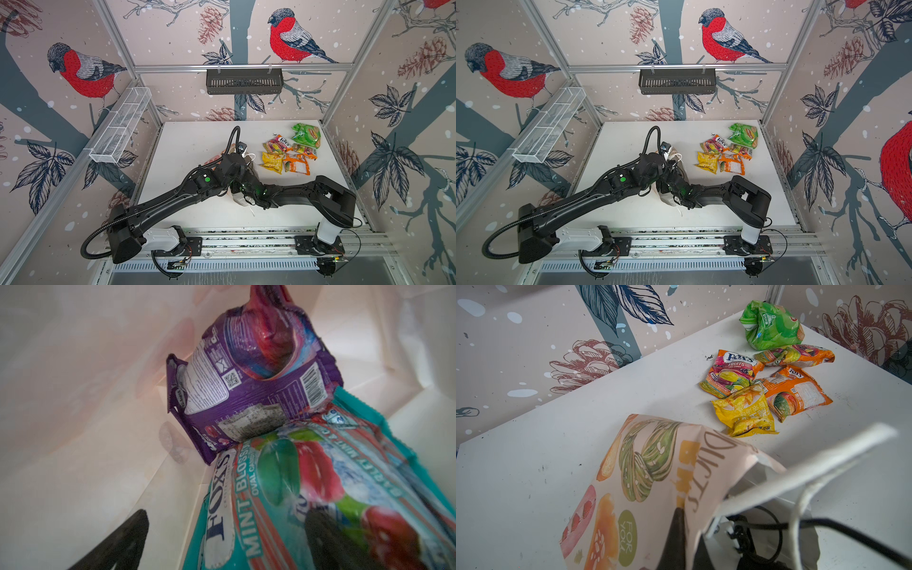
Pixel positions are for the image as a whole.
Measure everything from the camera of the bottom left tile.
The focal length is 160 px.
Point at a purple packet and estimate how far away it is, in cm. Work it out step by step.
Position in the image: (259, 383)
Edge pixels: (181, 425), (313, 327)
Apparent span = √((313 − 181)² + (425 − 327)²) = 164 px
Real span ≈ 12.4 cm
Depth = focal length × real span / apparent span = 160 × 12.4 / 164 = 12.1 cm
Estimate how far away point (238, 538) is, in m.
0.093
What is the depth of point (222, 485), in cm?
12.3
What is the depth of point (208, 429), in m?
0.144
